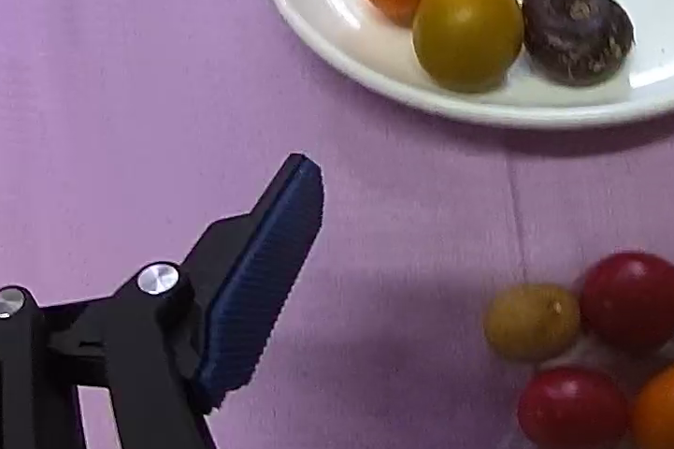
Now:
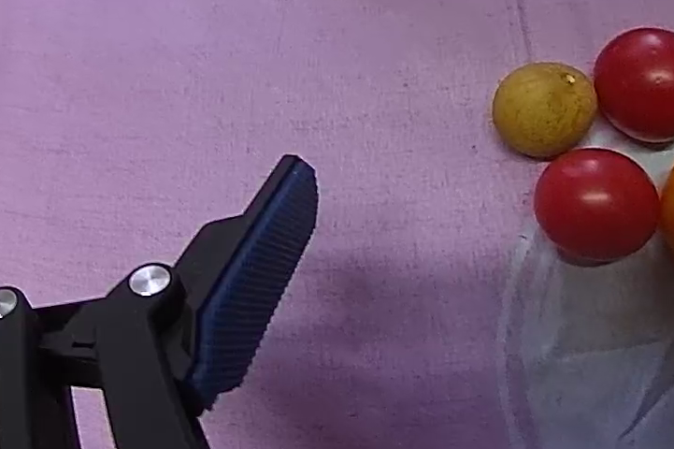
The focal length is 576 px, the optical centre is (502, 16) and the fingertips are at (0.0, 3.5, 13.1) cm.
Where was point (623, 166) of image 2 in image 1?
[600, 377]
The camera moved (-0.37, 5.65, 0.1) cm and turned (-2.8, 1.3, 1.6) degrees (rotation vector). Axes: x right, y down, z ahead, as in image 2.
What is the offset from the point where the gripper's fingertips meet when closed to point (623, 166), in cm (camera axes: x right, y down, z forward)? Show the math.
Match in image 1: (600, 377)
Lens distortion: too large to triangulate
Depth ≈ 13.0 cm
Right of the camera = (x - centre x) * depth / focal length = (623 - 502) * 13.0 / 576 = 2.7 cm
Down from the camera = (y - centre y) * depth / focal length = (166 - 16) * 13.0 / 576 = 3.4 cm
From the fingertips = (right, down, depth) - fingertips = (2.7, 3.4, 13.0) - (0.0, 3.5, 13.1) = (2.7, -0.1, -0.1) cm
Would the fingertips close on that exact spot? maybe
